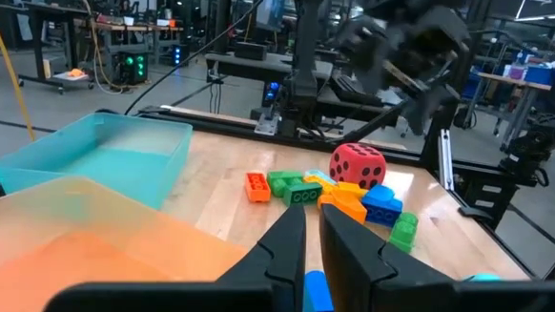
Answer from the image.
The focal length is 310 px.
The Euclidean distance from the red die at <357, 163> to pixel <132, 277> measures 38.2 cm.
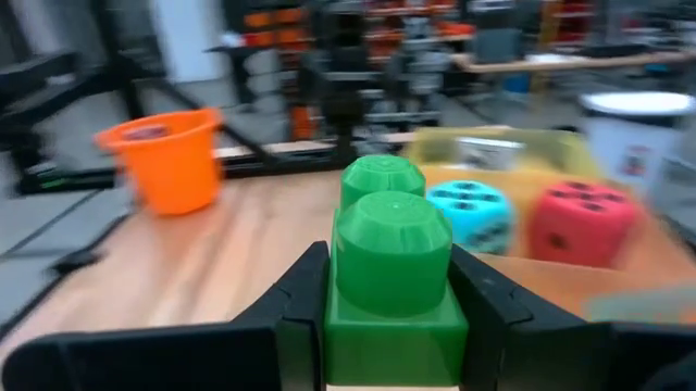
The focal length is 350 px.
The Euclidean distance from the green two-stud brick at <388, 270> to pixel <514, 80> measures 427.8 cm.
